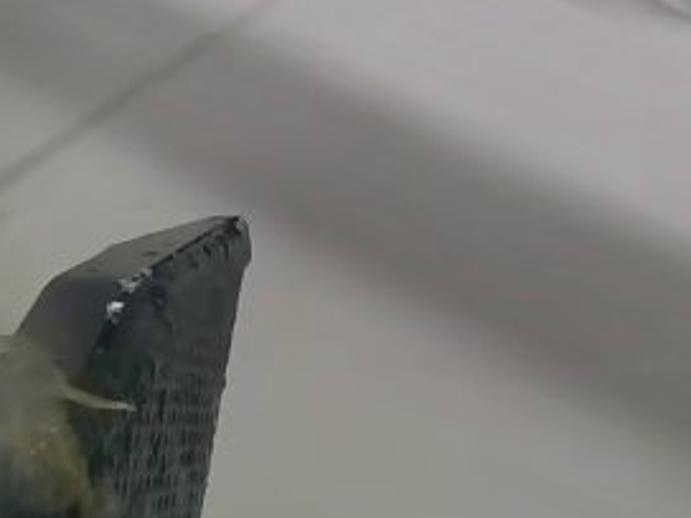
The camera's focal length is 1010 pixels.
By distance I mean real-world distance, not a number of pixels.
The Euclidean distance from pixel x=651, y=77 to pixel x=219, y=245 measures 31.8 centimetres.
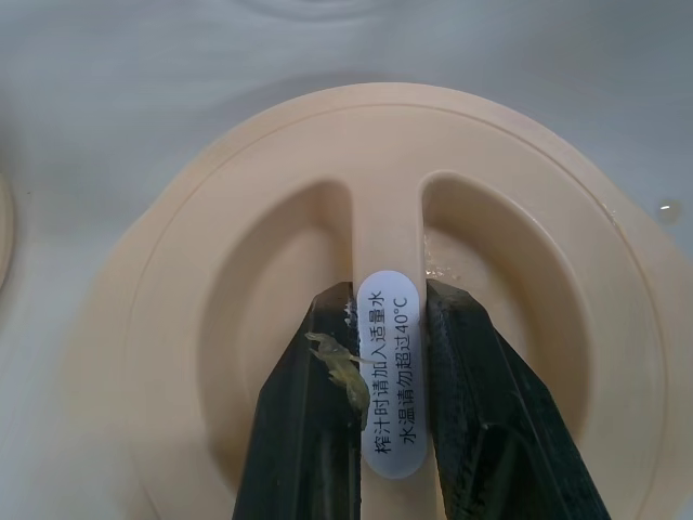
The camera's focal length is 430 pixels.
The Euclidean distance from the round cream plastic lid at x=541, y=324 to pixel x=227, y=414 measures 7.7 centimetres.
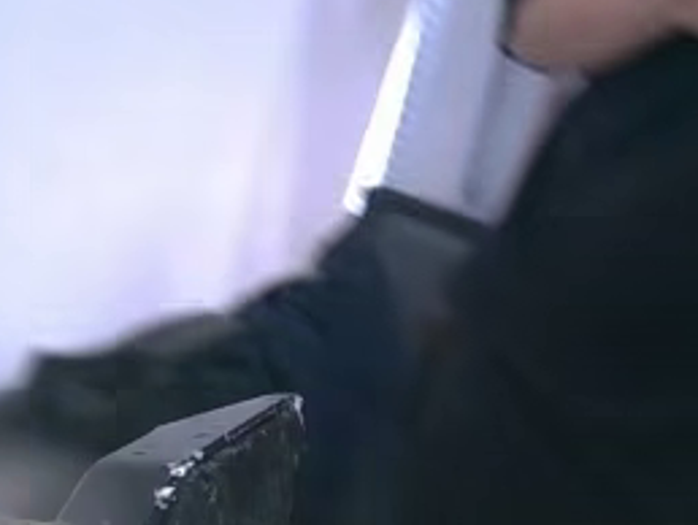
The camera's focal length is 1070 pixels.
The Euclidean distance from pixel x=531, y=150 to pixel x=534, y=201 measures 4.3 centimetres.
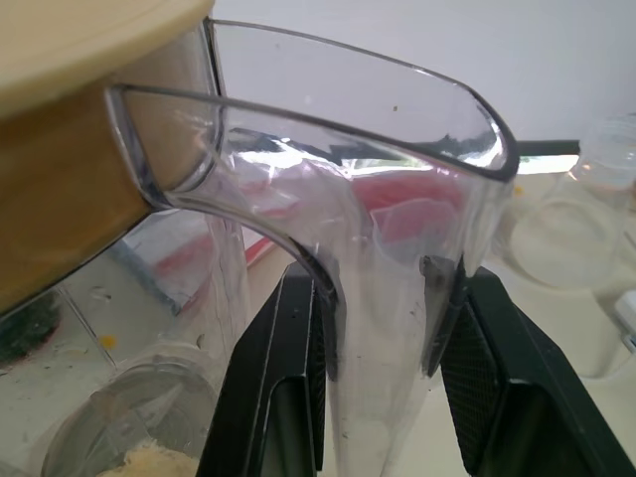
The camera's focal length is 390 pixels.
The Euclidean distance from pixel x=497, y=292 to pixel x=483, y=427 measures 2.3 centimetres.
